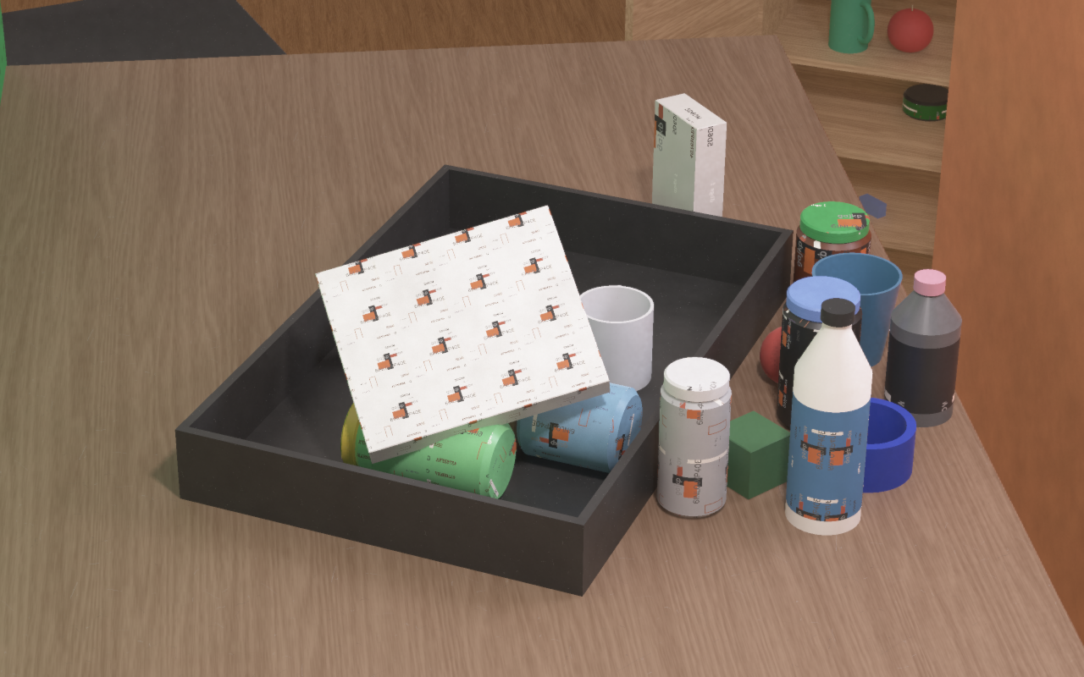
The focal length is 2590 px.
Prompt: How far from the camera would you say the mug at x=622, y=332 is? (Unit: cm) No need to be exact. Don't use digits.
Response: Two hundred fifty-two centimetres

Prompt: In this picture, how far from the camera is the box at x=461, y=333? (Unit: cm) No need to be exact. Don't use digits.
Response: Two hundred thirty-seven centimetres

Prompt: 110 centimetres: is the bottle at x=829, y=426 farther than that from the camera?
Response: Yes

Prompt: Distance, the box at x=461, y=333 to the mug at x=622, y=332? (Unit: cm) No need to be exact. Don't use digits.
Response: Twenty-one centimetres

Prompt: Which of these two is further from the camera: point x=675, y=260, point x=553, y=268?
Response: Point x=675, y=260

Prompt: Estimate the camera's range to point x=121, y=402. (Unit: cm) No need to be exact. Don't use digits.
Response: Two hundred fifty-four centimetres

Prompt: depth from camera for point x=266, y=437
(Unit: cm) No need to be exact. Don't use digits.
Response: Two hundred forty-eight centimetres

